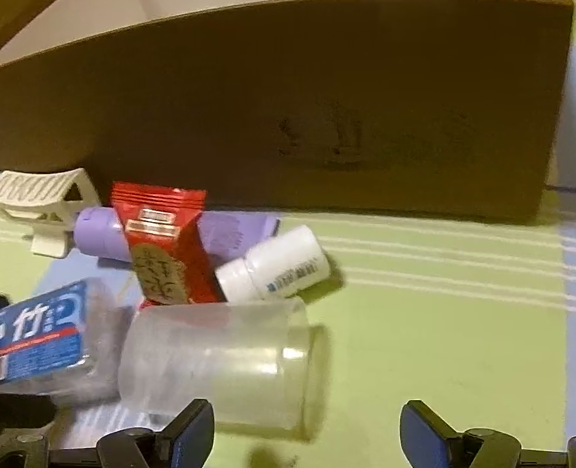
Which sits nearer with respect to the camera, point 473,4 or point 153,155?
point 473,4

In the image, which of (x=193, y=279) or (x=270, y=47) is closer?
(x=270, y=47)

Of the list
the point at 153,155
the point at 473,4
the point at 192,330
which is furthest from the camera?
the point at 153,155

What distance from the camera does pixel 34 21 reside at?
0.310 m

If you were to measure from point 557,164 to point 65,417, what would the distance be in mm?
292

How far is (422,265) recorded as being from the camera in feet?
0.722

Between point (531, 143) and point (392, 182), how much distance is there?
68 mm

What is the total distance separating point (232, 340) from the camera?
182 millimetres

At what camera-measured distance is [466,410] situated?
0.170 meters

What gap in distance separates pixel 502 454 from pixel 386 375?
0.112m

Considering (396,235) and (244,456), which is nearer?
(244,456)

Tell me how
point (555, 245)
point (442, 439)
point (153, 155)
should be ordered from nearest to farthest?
point (442, 439) < point (555, 245) < point (153, 155)

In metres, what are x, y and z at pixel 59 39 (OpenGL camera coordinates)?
(-0.183, 0.162, -0.339)

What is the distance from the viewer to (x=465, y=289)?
0.677 ft

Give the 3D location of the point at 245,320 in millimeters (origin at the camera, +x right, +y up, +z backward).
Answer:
(-17, -34, -186)

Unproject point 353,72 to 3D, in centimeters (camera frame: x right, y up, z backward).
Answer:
(2.5, 6.4, -18.2)

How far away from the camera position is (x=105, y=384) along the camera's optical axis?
0.198 meters

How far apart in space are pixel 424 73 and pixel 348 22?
1.37 inches

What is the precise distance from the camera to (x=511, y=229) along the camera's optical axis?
222mm

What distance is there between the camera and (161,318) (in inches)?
7.78

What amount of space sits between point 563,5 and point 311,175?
5.50 inches

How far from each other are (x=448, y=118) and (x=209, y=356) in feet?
0.442

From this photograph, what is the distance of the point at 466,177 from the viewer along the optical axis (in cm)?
21.0
